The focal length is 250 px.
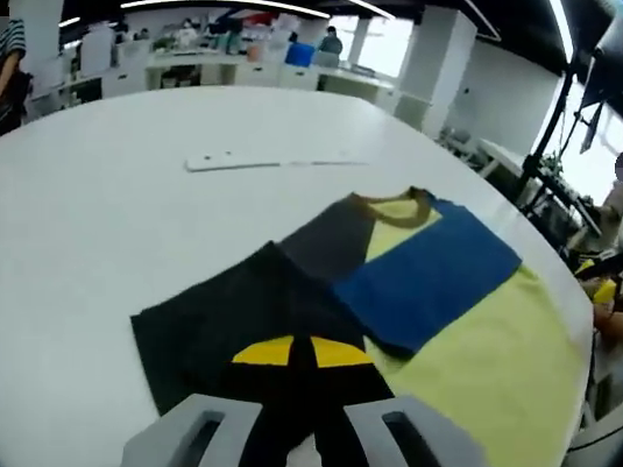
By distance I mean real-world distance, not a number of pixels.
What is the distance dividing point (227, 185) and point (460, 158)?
3076 millimetres

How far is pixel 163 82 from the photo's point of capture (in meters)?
3.155

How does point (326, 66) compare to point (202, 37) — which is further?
point (202, 37)

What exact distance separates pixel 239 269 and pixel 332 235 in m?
0.096

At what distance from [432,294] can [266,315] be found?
0.153m

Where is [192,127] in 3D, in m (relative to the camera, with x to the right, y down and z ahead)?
(-0.215, -0.195, 0.386)

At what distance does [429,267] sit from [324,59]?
11.138 feet

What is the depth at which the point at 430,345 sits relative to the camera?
6.77 inches

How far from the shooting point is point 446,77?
9.289 ft

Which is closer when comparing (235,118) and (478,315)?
(478,315)

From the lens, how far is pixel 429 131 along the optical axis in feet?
11.146

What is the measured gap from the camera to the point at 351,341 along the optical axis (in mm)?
159

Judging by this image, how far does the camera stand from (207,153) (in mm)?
319

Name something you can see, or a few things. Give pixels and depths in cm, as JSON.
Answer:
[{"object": "dark sleeve", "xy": [233, 311], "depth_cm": 15.6}]

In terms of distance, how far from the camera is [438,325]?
0.186 metres

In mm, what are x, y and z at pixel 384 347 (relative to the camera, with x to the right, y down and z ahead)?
(54, 82, 160)

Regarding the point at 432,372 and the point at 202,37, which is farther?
the point at 202,37

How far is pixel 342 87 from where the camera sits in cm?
275.2
